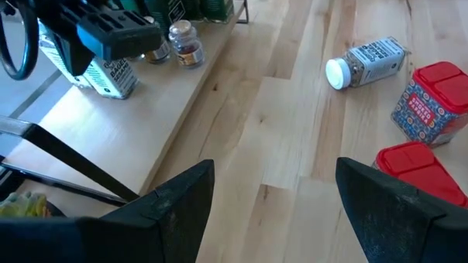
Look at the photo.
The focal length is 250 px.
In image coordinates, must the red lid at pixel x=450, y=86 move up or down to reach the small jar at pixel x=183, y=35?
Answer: up
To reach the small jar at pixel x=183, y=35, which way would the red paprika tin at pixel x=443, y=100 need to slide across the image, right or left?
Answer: left
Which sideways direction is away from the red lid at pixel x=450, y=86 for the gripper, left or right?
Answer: left
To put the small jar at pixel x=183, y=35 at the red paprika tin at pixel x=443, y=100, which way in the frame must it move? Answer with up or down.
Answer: down
